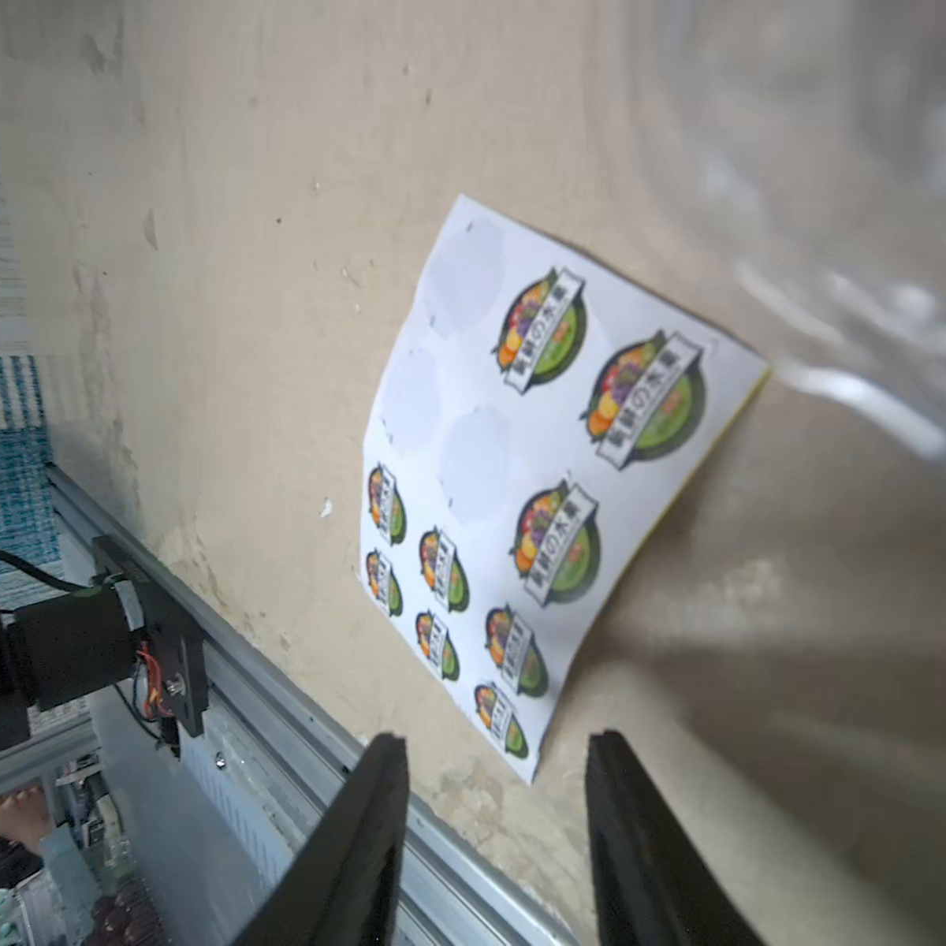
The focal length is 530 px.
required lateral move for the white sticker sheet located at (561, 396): right
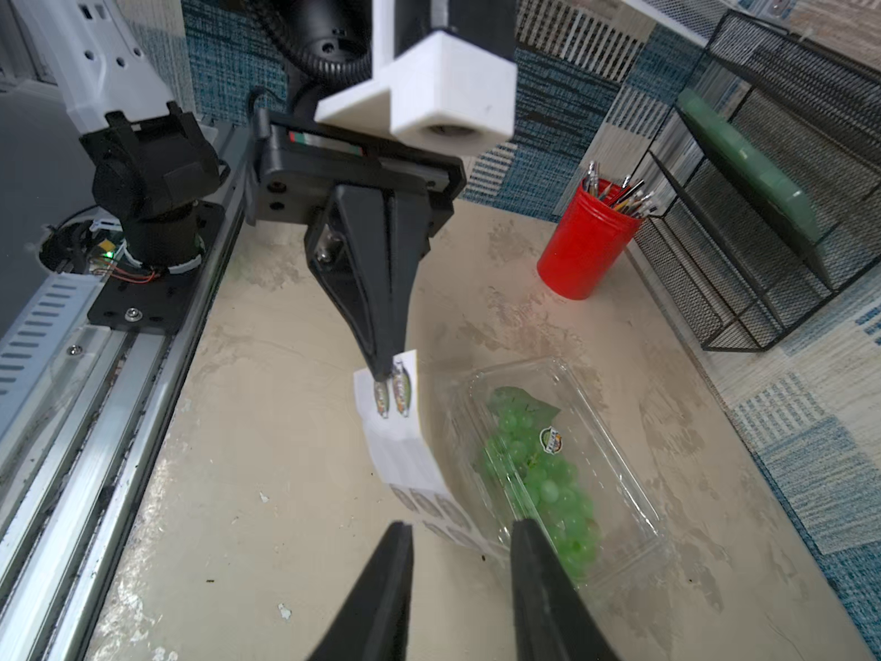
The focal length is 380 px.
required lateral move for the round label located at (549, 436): right
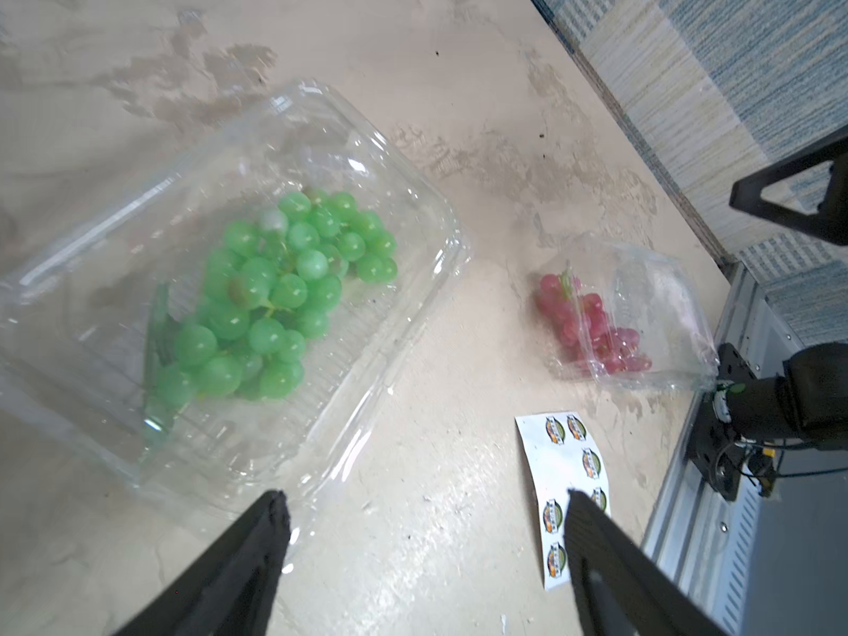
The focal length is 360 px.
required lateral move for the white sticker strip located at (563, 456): right
